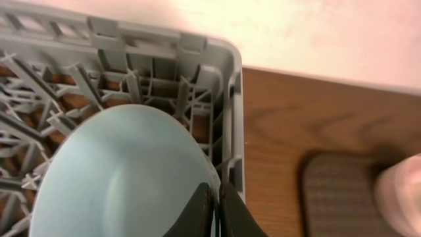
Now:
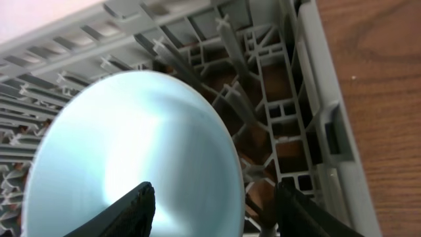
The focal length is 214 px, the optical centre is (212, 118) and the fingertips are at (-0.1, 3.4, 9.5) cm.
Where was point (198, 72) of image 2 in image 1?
[143, 101]
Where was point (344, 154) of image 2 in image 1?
[237, 188]
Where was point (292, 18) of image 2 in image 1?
[225, 94]
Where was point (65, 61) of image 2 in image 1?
[2, 35]
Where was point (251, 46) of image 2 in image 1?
[190, 97]
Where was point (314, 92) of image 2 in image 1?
[229, 147]
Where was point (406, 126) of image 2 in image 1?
[266, 181]
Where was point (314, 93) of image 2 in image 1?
[229, 147]
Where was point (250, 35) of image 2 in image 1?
[191, 88]
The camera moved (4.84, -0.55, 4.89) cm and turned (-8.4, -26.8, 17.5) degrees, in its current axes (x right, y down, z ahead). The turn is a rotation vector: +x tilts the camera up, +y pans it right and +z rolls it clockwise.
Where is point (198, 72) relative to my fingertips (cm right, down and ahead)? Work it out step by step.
Match in image 1: (143, 101)
Lens distortion: small
Without the rotation = (143, 101) rotated by (8.4, 26.8, -17.5) degrees = (237, 76)
Disparity in x = 237 - 198 = 39 px
Pixels from centre = 237 - 212 = 25 px
Depth = (focal length * move right - pixels from centre * move ahead) / disparity = (214 * 4.84 - 25 * 4.89) / 39 = (1035.76 - 122.25) / 39 = 913.51 / 39 = 23.4 cm
Right of the camera = (x - centre x) * depth / focal length = (198 - 212) * 23.4 / 214 = -1.5 cm
Down from the camera = (y - centre y) * depth / focal length = (72 - 118) * 23.4 / 214 = -5.0 cm
Offset = (right, down, depth) - fingertips = (-1.5, -5.0, 23.4) - (-0.1, 3.4, 9.5) = (-1.4, -8.4, 13.9) cm
Would closing now pinch that exact spot? no
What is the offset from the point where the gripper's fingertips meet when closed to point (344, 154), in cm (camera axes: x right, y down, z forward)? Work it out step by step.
Match in image 1: (237, 188)
Lens distortion: small
Without the rotation = (237, 188) rotated by (8.4, 26.8, -17.5) degrees = (369, 136)
Disparity in x = 369 - 344 = 25 px
Pixels from centre = 369 - 212 = 157 px
Depth = (focal length * move right - pixels from centre * move ahead) / disparity = (214 * 4.84 - 157 * 4.89) / 25 = (1035.76 - 767.73) / 25 = 268.03 / 25 = 10.7 cm
Right of the camera = (x - centre x) * depth / focal length = (344 - 212) * 10.7 / 214 = 6.6 cm
Down from the camera = (y - centre y) * depth / focal length = (154 - 118) * 10.7 / 214 = 1.8 cm
Offset = (right, down, depth) - fingertips = (6.6, 1.8, 10.7) - (-0.1, 3.4, 9.5) = (6.7, -1.6, 1.2) cm
Would closing now pinch that exact spot? no
